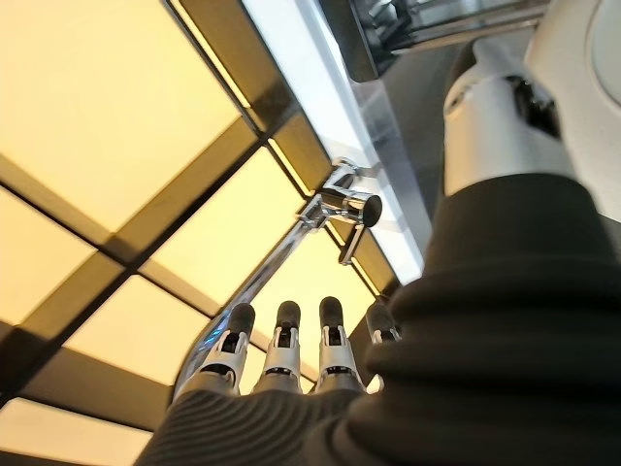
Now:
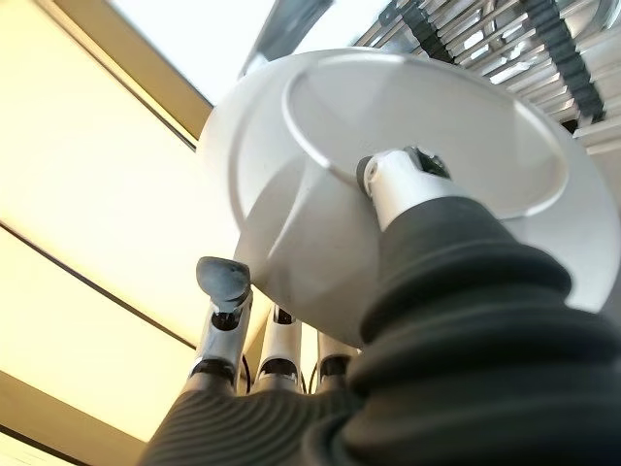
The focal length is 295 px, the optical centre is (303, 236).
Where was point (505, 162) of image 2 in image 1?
out of view
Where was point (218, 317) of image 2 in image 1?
on the gripper
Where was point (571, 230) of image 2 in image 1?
out of view
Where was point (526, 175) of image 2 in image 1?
out of view
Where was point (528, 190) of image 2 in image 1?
out of view
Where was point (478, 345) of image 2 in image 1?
on the gripper
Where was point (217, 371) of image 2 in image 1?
on the gripper
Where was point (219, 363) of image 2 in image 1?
on the gripper
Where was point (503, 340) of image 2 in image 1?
on the gripper
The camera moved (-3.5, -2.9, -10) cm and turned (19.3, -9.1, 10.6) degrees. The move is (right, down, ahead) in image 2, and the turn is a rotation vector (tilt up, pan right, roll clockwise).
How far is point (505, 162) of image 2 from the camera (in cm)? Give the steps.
Same point in image 1: out of view, so can't triangulate
Depth ~ 14.0 cm
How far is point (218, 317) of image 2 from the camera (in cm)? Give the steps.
Same point in image 1: it moves with the camera, so can't triangulate
Depth ~ 10.4 cm
